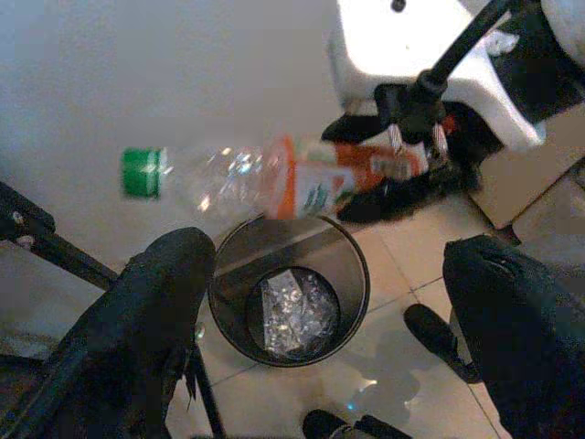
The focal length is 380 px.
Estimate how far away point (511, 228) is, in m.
0.86
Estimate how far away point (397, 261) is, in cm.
83.4
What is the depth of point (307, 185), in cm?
19.1
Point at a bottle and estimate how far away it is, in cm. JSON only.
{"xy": [302, 177], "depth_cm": 18.9}
